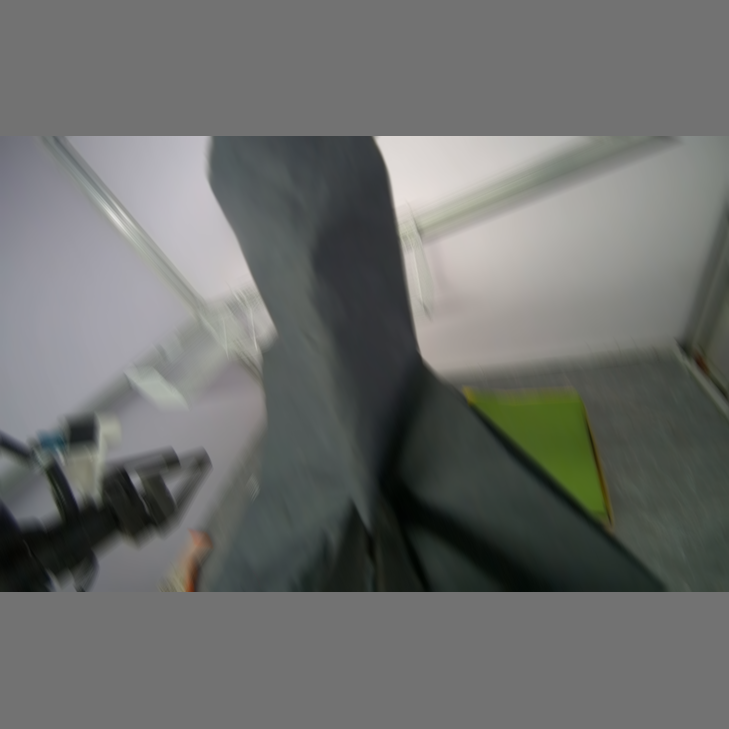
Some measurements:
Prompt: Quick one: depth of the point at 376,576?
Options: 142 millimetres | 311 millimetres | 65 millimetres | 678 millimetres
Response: 65 millimetres

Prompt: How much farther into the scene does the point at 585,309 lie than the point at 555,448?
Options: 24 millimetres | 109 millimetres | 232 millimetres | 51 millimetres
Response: 109 millimetres

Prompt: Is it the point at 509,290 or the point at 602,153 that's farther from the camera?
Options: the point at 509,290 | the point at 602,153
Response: the point at 509,290

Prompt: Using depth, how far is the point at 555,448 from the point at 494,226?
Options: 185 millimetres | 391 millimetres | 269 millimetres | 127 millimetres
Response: 391 millimetres

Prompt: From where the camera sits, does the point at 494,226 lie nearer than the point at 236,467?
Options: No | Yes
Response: Yes

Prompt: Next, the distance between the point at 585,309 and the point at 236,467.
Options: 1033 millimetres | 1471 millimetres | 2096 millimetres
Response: 1033 millimetres

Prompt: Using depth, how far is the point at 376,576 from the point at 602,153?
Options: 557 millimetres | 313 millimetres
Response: 557 millimetres

